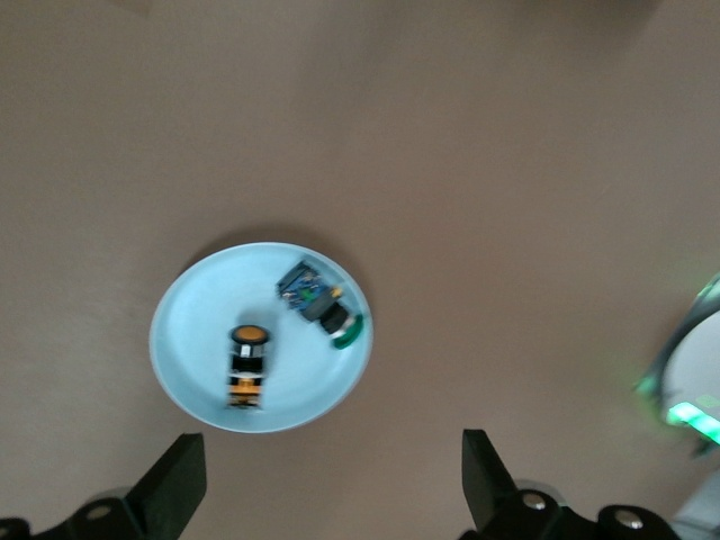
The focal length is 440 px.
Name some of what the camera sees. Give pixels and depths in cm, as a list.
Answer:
- orange switch (250, 363): 36.9 cm
- light blue plate (190, 338): 37.8 cm

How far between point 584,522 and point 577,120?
386 millimetres

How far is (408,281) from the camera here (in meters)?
0.414

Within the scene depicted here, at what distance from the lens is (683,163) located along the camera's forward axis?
1.455 ft

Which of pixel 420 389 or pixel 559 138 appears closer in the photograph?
pixel 559 138

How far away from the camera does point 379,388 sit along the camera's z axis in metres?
0.448

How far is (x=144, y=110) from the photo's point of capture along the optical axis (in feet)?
1.026

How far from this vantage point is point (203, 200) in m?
0.344

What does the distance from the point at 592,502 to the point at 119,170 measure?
0.696 meters

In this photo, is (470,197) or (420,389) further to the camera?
(420,389)

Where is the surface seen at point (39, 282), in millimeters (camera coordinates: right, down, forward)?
(-251, 6, 335)

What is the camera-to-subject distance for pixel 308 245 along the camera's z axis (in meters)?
0.378

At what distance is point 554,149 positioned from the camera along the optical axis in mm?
402

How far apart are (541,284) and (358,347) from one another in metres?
0.204

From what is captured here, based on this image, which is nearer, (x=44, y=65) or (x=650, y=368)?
(x=44, y=65)

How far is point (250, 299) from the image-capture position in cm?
38.0

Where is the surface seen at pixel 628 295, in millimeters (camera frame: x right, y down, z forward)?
(298, 23, 487)

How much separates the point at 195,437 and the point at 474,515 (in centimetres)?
9.2
